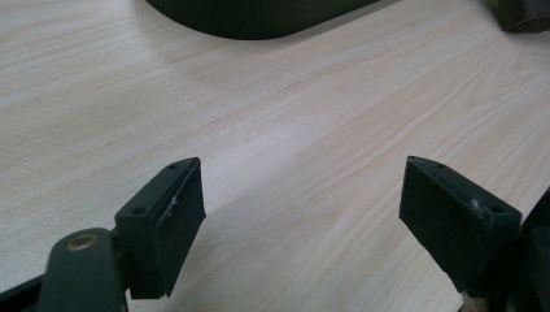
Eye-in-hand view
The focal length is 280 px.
Find the depth of pixel <341, 69>. No need to be exact. -> 188 millimeters.
Camera-to-pixel <478, 219> range? No need to be exact. -> 65 millimeters.
dist pixel <152, 52> to pixel <478, 219>? No need to be exact. -> 168 millimeters.
How much more depth does pixel <188, 37> have than pixel <346, 248>? No need to be exact. -> 35 millimeters.
